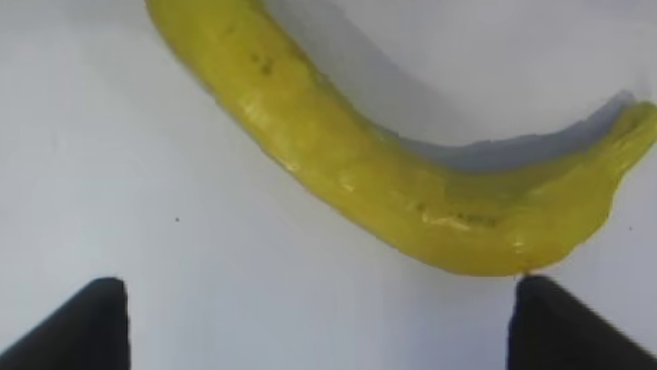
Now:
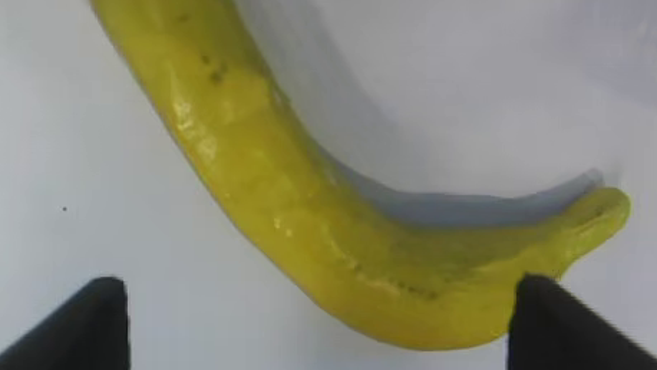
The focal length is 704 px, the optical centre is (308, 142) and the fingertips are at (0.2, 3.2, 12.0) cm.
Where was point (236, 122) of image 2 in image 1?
[289, 102]
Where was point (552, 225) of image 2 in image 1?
[595, 146]
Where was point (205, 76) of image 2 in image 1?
[257, 71]
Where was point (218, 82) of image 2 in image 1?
[268, 73]
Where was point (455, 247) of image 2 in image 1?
[508, 180]
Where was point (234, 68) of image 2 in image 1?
[278, 59]
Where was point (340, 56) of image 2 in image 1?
[369, 40]
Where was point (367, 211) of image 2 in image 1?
[418, 160]
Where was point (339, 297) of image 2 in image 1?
[411, 239]
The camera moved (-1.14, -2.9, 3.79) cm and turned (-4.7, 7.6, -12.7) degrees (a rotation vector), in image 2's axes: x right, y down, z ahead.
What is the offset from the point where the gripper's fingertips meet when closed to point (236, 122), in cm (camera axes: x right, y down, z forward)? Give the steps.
Match in image 1: (289, 102)
Lens distortion: small
With the camera's turn undone = (289, 102) rotated by (4.7, -7.6, 12.7) degrees = (211, 30)
Parallax in y = 30 - 122 = -92 px
Pixels from centre = 30 - 142 = -112 px
Depth = (focal length * move down - pixels from centre * move ahead) / parallax = (704 * (-2.9) - (-112) * 3.79) / (-92) = (-2041.6 - (-424.48)) / (-92) = -1617.12 / (-92) = 17.6 cm
Right of the camera = (x - centre x) * depth / focal length = (236 - 308) * 17.6 / 704 = -1.8 cm
Down from the camera = (y - centre y) * depth / focal length = (122 - 142) * 17.6 / 704 = -0.5 cm
From the fingertips = (right, down, depth) - fingertips = (-1.8, -0.5, 17.6) - (0.2, 3.2, 12.0) = (-2.0, -3.7, 5.6) cm
Between the fingers? no
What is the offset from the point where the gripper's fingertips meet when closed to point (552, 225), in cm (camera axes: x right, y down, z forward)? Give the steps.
Match in image 1: (595, 146)
Lens distortion: small
With the camera's turn undone = (595, 146) rotated by (4.7, -7.6, 12.7) degrees = (490, 140)
Parallax in y = 140 - 225 = -85 px
Pixels from centre = 140 - 142 = -2 px
Depth = (focal length * move down - pixels from centre * move ahead) / parallax = (704 * (-2.9) - (-2) * 3.79) / (-85) = (-2041.6 - (-7.58)) / (-85) = -2034.02 / (-85) = 23.9 cm
Right of the camera = (x - centre x) * depth / focal length = (552 - 308) * 23.9 / 704 = 8.3 cm
Down from the camera = (y - centre y) * depth / focal length = (225 - 142) * 23.9 / 704 = 2.8 cm
From the fingertips = (right, down, depth) - fingertips = (8.3, 2.8, 23.9) - (0.2, 3.2, 12.0) = (8.1, -0.4, 11.9) cm
Between the fingers? no
